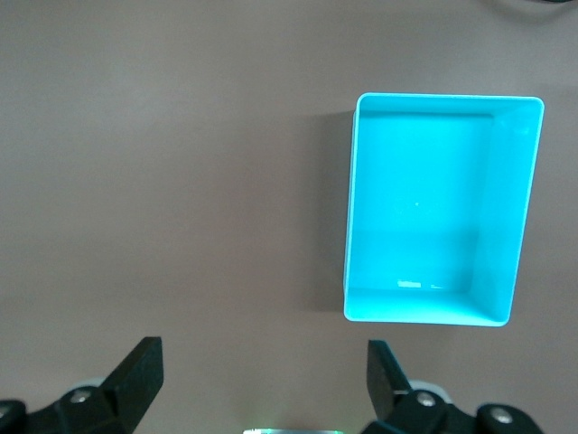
Let me know the depth of point (157, 399). Tell me briefly. It's roughly 26.4 inches from the lens.
From this vantage point, how far off is point (213, 345)? Tell me briefly. That's 25.3 inches.
Distance of point (122, 84) from the lens? Tell me briefly. 21.8 inches, roughly.
What's the range from the camera to point (406, 246)? Tell me briefly. Estimated at 23.4 inches.
Is the distance from the camera to point (284, 363) smaller than the distance from the camera to point (107, 88)? no
